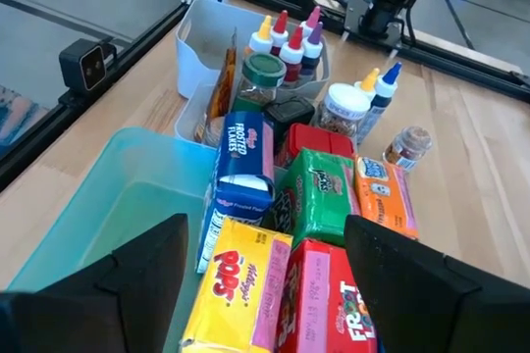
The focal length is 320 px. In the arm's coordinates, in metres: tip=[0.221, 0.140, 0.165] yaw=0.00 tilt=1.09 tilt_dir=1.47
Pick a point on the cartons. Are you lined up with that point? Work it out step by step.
Cartons: at (321, 205)
Where the gripper would land if it went straight down: (238, 292)
Offset right in the picture ≈ 0.053 m
Offset up in the picture ≈ 0.059 m
Picture right, in the arm's axes = (cos(yaw), sin(yaw)) = (cos(0.00), sin(0.00)) = (1.000, 0.000)
Picture up, in the arm's axes = (-sin(yaw), cos(yaw)) = (0.000, 1.000)
Move = offset right · picture right + offset up · picture up = 0.053 · (1.000, 0.000) + 0.059 · (0.000, 1.000) = (0.053, 0.059) m
Goal = tip + move = (0.221, 0.140) + (0.053, 0.059) = (0.274, 0.199) m
Distance to move = √(0.053² + 0.059²) = 0.079 m
Lined up (within 0.02 m)? 0.079 ≥ 0.02, so no
